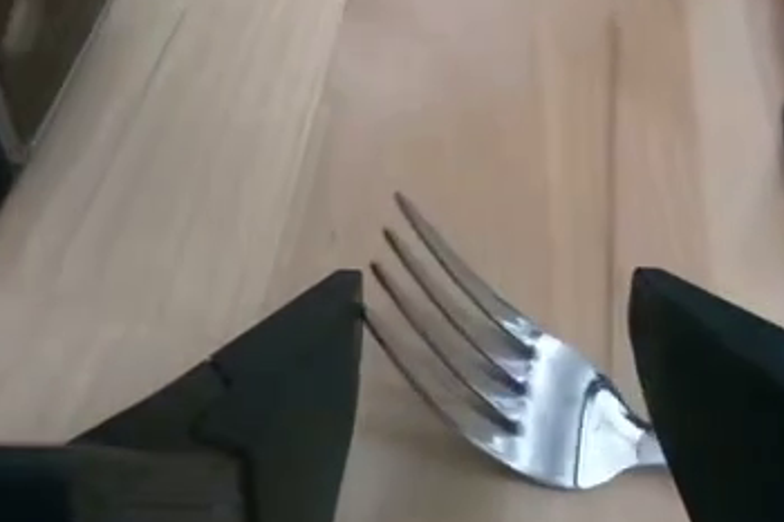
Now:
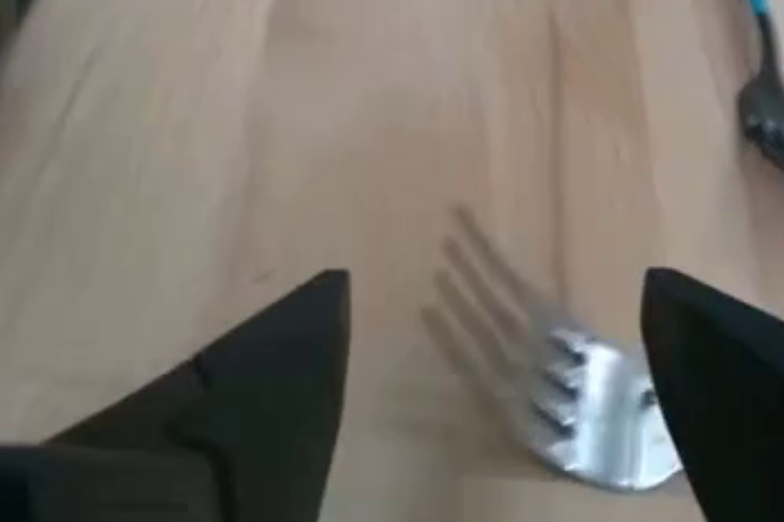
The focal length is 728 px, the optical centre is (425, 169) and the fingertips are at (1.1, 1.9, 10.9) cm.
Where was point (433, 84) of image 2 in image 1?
[496, 75]
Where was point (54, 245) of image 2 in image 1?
[144, 191]
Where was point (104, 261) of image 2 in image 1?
[187, 211]
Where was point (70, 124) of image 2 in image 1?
[161, 76]
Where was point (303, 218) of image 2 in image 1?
[371, 190]
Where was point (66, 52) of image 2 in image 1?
[160, 8]
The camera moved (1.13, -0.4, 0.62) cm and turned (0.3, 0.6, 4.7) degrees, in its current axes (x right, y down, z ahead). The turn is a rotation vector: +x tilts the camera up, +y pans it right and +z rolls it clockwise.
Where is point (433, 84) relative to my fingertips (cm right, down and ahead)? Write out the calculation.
Match in image 1: (496, 75)
Lens distortion: small
Without the rotation = (496, 75) rotated by (-0.3, -0.6, -4.7) degrees = (481, 74)
Parallax in x = 481 − 433 = 48 px
Pixels from centre = 481 − 425 = 56 px
Depth = (focal length × move right − pixels from centre × move ahead) ÷ parallax = (728 × 1.13 − 56 × 0.62) ÷ 48 = (822.64 − 34.72) ÷ 48 = 787.92 ÷ 48 = 16.4 cm
Right of the camera = (x − centre x) × depth ÷ focal length = (433 − 425) × 16.4 ÷ 728 = 0.2 cm
Down from the camera = (y − centre y) × depth ÷ focal length = (84 − 169) × 16.4 ÷ 728 = -1.9 cm
Offset = (right, down, depth) − fingertips = (0.2, -1.9, 16.4) − (1.1, 1.9, 10.9) = (-0.9, -3.8, 5.5) cm
Between the fingers? no
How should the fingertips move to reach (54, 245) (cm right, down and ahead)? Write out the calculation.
Match in image 1: (144, 191)
Lens distortion: small
Without the rotation = (144, 191) rotated by (-0.3, -0.6, -4.7) degrees = (138, 218)
Parallax in x = 138 − 54 = 84 px
Pixels from centre = 138 − 425 = -287 px
Depth = (focal length × move right − pixels from centre × move ahead) ÷ parallax = (728 × 1.13 − (-287) × 0.62) ÷ 84 = (822.64 − (-177.94)) ÷ 84 = 1000.58 ÷ 84 = 11.9 cm
Right of the camera = (x − centre x) × depth ÷ focal length = (54 − 425) × 11.9 ÷ 728 = -6.1 cm
Down from the camera = (y − centre y) × depth ÷ focal length = (245 − 169) × 11.9 ÷ 728 = 1.2 cm
Offset = (right, down, depth) − fingertips = (-6.1, 1.2, 11.9) − (1.1, 1.9, 10.9) = (-7.2, -0.7, 1.0) cm
Between the fingers? no
